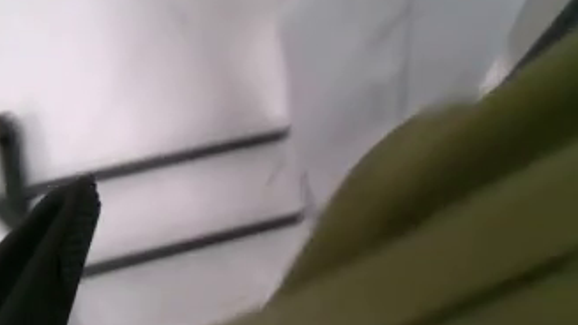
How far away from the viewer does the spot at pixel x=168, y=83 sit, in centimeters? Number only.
96.1
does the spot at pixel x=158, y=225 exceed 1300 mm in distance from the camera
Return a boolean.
False
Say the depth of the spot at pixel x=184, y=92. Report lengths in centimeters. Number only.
95.8
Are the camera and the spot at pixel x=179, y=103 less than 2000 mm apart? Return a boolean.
True
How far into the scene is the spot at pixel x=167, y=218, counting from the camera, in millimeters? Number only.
856
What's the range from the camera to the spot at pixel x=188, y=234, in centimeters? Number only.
84.9
